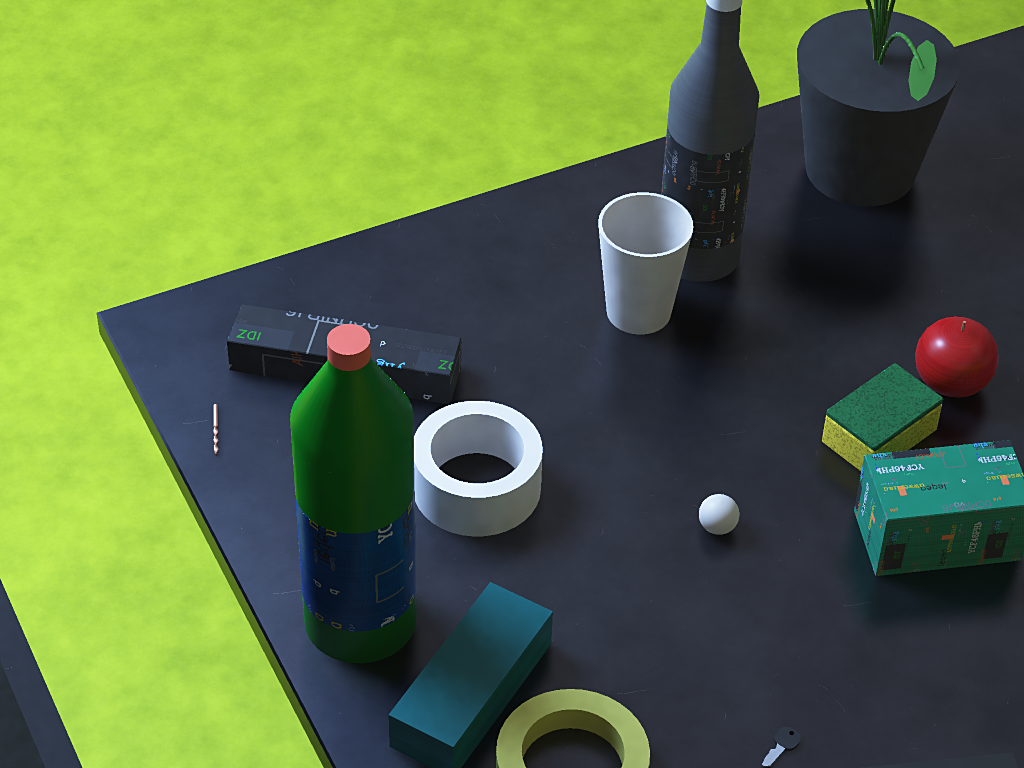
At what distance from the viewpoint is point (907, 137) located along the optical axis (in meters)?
2.17

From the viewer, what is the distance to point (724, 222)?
212.0 centimetres

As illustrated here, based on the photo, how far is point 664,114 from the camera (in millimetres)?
3767

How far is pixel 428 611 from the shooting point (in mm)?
1903

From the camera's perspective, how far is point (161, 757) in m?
2.92

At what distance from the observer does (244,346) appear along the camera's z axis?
205.4cm

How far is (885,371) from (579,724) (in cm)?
43.3

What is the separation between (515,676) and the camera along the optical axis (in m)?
1.83

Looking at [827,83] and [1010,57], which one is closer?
[827,83]

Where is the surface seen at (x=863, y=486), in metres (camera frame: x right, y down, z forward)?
(0.283, 0.082, 1.945)

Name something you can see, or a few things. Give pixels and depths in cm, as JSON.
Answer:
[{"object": "block", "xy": [470, 679], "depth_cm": 180.8}, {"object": "sponge", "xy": [882, 416], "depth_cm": 200.3}]

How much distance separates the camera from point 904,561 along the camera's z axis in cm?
192.7

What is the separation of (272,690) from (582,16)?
1417 mm

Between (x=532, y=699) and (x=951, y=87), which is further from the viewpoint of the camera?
(x=951, y=87)

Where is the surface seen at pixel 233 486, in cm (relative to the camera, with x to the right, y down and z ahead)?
(-22.9, 8.4, 198.9)

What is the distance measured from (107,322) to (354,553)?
1.499 feet

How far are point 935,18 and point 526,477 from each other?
2.23 m

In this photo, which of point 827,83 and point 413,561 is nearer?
point 413,561
